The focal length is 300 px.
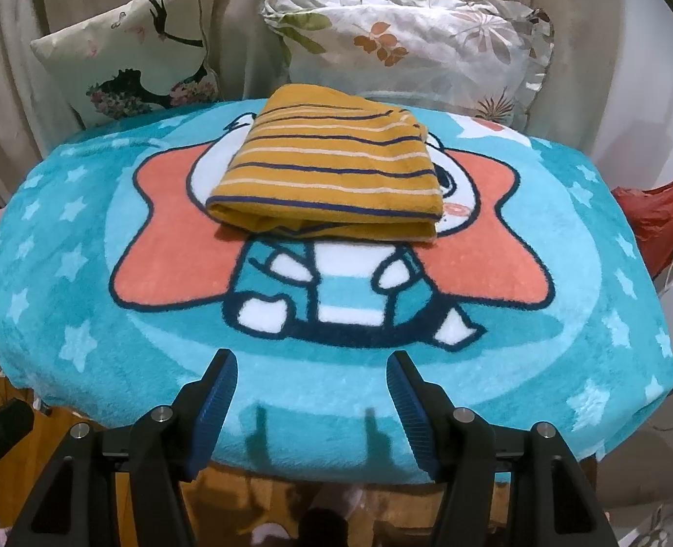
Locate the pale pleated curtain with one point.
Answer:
[239,4]

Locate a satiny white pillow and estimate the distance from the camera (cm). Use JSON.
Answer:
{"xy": [419, 48], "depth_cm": 34.9}

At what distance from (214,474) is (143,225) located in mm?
797

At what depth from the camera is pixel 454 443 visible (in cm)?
6.8

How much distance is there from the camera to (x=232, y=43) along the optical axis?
0.391 meters

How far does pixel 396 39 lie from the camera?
1.124ft

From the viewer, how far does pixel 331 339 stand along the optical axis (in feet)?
0.707

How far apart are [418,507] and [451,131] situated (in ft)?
3.112

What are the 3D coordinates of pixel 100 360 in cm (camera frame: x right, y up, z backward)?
(-19.7, -7.4, -18.8)

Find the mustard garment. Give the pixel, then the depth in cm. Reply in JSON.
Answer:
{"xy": [331, 180], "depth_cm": 24.9}

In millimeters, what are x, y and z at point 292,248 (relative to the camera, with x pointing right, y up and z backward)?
(-39, 22, -263)

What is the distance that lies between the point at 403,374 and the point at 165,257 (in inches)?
9.60

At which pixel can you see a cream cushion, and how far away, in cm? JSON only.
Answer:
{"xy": [131, 53], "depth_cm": 29.3}

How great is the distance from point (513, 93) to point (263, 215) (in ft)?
1.560

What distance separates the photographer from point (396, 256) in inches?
10.31

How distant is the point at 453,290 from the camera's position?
0.800 feet

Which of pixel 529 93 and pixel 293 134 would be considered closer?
pixel 293 134

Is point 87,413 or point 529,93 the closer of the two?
point 87,413

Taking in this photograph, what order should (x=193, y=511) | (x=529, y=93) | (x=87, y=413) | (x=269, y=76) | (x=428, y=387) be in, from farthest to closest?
(x=193, y=511), (x=269, y=76), (x=529, y=93), (x=87, y=413), (x=428, y=387)

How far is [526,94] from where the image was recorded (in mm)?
381

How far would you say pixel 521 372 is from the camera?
201 mm
